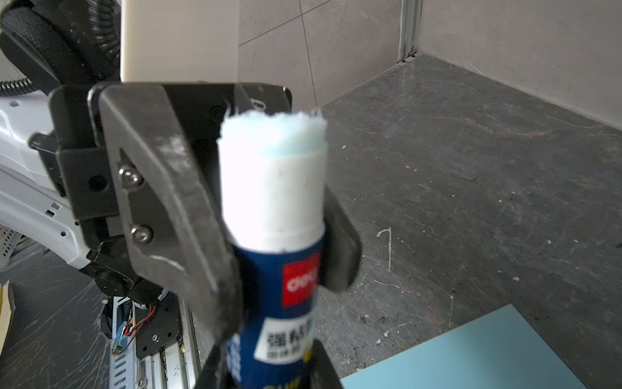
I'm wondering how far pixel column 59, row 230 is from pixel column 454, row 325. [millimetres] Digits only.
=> 484
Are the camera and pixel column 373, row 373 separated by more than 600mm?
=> No.
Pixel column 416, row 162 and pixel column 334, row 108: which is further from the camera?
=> pixel column 334, row 108
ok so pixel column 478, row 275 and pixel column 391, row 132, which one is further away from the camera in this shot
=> pixel column 391, row 132
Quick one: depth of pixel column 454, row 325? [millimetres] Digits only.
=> 356
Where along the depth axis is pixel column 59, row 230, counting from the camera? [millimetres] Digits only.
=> 293
